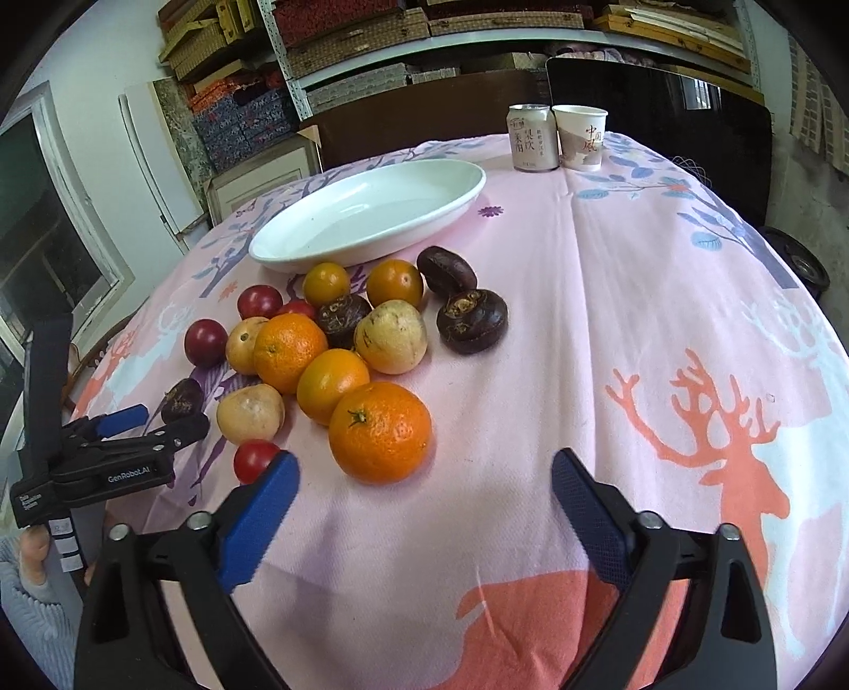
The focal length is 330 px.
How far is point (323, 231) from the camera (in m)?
0.34
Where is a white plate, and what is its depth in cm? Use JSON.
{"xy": [378, 212], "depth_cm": 34.8}
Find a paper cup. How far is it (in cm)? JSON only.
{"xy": [579, 123], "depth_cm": 28.3}
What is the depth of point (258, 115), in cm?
99.3
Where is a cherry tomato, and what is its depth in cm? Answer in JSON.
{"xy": [254, 456], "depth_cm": 13.9}
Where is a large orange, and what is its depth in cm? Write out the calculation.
Pixel: (334, 372)
Edges: (303, 410), (357, 354)
Span in the image = sqrt((357 - 303)^2 + (410 - 354)^2) = 78 px
True span: about 4.1 cm
Distance from the camera = focal length * true span / span in the image = 330 * 4.1 / 78 = 17.3 cm
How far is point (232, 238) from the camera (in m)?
0.48
